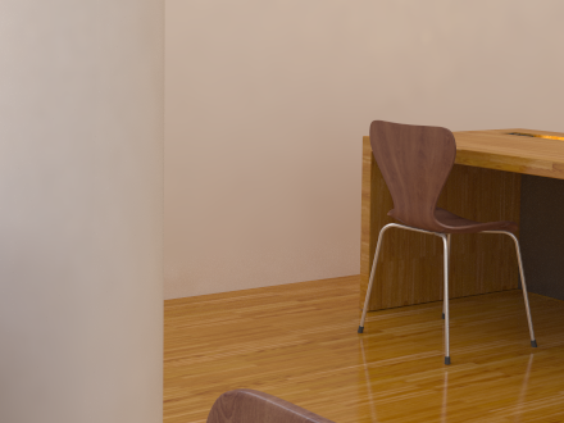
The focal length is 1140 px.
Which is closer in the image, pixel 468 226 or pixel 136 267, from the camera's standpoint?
pixel 136 267

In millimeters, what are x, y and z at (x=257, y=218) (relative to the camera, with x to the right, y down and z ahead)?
(-95, 25, 4292)

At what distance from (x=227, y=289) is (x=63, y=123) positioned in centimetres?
253

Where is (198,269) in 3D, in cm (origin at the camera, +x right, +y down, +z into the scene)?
(-31, 21, 417)

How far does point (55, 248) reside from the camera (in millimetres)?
1790

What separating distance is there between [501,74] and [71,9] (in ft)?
11.3

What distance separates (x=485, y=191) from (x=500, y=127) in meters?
0.81

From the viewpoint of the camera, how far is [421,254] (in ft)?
13.4

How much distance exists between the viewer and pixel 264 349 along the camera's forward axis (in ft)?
11.5

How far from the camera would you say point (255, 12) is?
4.16m

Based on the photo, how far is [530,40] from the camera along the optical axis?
4979mm

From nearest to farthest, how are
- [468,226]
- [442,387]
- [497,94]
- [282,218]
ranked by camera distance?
[442,387]
[468,226]
[282,218]
[497,94]

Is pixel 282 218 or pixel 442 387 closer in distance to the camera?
pixel 442 387

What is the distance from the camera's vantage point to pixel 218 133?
13.6 ft

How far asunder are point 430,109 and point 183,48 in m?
1.20

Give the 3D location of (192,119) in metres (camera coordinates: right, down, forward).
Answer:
(-0.32, -0.33, 4.08)

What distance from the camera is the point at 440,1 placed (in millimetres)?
4661

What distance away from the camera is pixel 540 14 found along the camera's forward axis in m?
5.00

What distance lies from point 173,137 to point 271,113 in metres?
0.42

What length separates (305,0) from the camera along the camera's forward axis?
428 cm

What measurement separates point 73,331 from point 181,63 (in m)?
2.31

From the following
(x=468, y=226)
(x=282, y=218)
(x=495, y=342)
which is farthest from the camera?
(x=282, y=218)

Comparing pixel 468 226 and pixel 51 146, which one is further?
pixel 468 226
